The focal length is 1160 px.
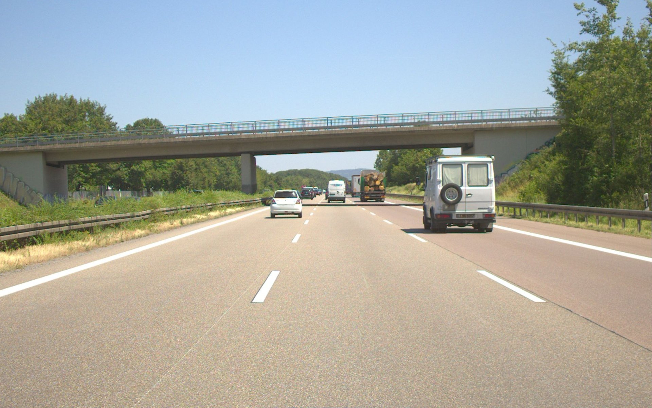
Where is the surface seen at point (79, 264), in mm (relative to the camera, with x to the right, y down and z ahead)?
(-5048, 1315, 24068)

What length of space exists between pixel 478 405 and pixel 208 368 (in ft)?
8.67

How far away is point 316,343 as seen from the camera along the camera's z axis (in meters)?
11.4

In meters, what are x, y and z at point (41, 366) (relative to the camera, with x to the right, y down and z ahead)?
(-2.44, 1.42, 10.06)

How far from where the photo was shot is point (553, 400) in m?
8.35

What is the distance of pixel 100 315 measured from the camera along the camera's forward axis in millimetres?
14277

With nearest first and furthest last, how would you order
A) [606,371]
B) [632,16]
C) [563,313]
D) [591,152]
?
[606,371] → [563,313] → [632,16] → [591,152]

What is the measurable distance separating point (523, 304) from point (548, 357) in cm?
469

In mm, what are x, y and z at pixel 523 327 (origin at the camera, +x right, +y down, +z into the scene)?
(2181, 1388, 12726)

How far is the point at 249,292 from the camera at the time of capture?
1707 centimetres

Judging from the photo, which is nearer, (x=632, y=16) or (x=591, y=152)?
(x=632, y=16)

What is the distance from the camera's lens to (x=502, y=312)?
14185 mm

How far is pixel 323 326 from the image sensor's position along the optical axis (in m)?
12.9

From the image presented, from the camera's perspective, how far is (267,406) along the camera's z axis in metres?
8.20

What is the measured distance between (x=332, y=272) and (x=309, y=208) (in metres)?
39.3

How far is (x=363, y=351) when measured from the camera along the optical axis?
11.0 metres

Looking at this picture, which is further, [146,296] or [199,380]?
[146,296]

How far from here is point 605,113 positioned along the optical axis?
60.9m

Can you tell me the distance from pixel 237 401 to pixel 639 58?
164 ft

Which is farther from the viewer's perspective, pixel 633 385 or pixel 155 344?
pixel 155 344

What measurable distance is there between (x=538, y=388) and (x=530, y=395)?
0.38 m

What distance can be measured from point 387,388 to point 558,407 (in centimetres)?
141

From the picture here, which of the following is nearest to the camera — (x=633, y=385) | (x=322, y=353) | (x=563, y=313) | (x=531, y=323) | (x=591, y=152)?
(x=633, y=385)
